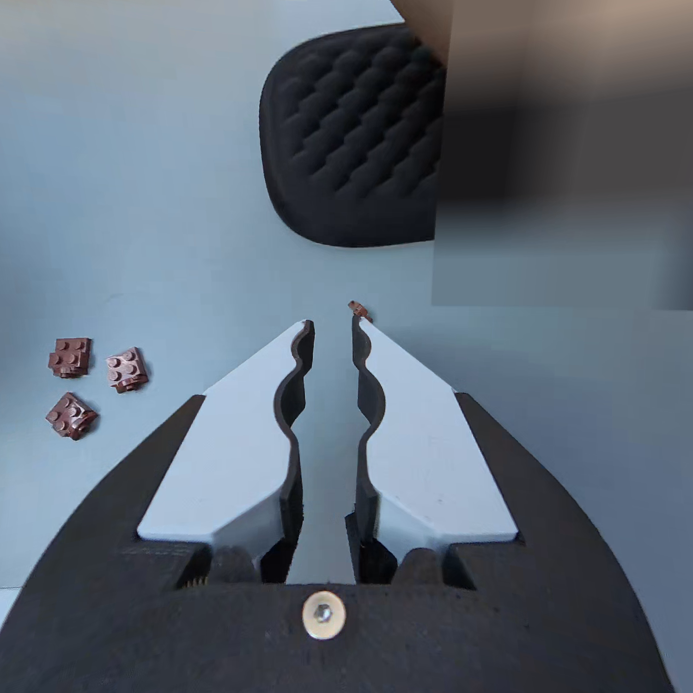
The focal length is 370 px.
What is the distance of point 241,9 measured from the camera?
0.788 ft

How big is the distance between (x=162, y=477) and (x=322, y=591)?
40 millimetres

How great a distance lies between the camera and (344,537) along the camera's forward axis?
6.69 inches

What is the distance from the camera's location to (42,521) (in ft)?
0.559

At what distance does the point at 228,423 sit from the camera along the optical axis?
85 millimetres

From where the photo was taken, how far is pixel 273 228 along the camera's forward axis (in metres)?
0.206

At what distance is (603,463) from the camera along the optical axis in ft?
0.583

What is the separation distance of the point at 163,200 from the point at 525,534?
0.752ft

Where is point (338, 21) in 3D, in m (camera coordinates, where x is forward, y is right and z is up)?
(0.238, -0.006, 0.201)

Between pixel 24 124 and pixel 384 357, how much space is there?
0.269 m

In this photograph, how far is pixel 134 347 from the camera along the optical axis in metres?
0.187

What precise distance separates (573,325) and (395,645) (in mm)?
189

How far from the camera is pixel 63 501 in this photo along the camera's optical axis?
0.172 meters

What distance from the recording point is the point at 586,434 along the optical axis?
0.181 meters

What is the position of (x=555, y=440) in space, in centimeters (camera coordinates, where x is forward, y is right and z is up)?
(18.0, 9.9, -4.6)

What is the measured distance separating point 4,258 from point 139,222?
7.6cm

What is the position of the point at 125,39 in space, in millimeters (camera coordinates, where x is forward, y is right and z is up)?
(235, -139, 192)

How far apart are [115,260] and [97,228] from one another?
0.023 m
